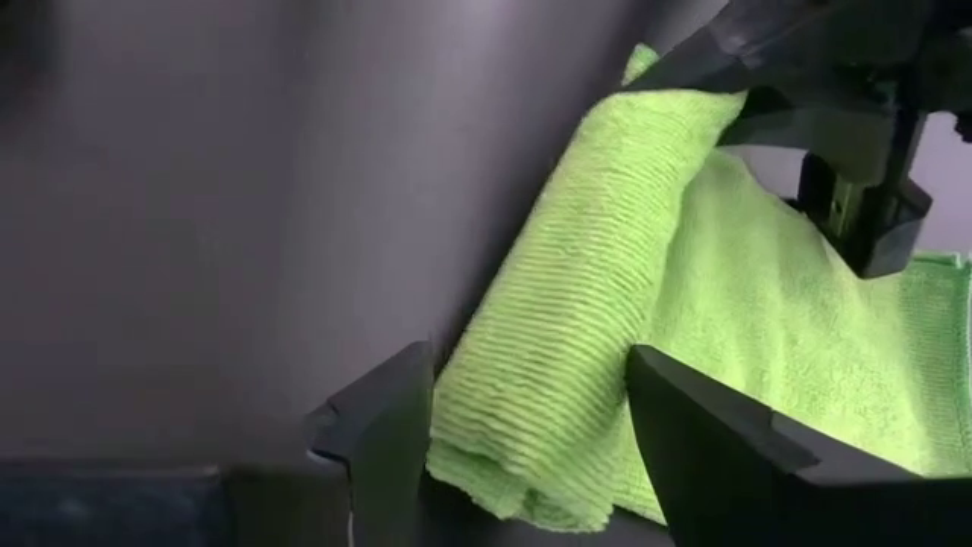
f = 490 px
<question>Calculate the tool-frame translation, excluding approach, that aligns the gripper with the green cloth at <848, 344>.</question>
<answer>right by 0.131 metres; down by 0.037 metres</answer>
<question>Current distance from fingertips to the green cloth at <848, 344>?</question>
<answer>0.155 metres</answer>
